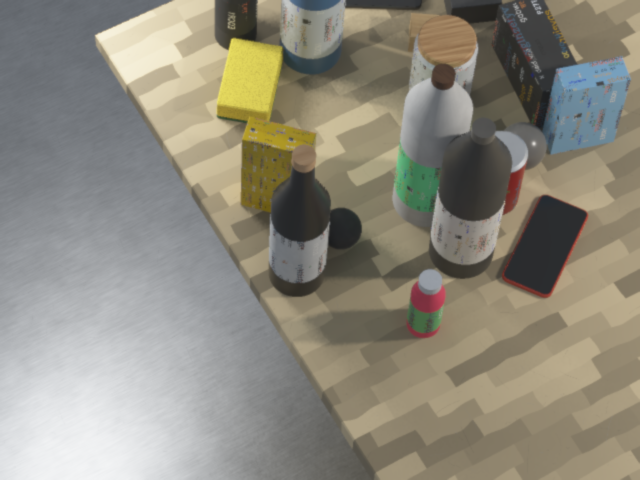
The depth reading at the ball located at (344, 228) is 3.17 m.
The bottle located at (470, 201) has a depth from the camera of 3.02 m.
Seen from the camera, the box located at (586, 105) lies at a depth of 3.20 m.
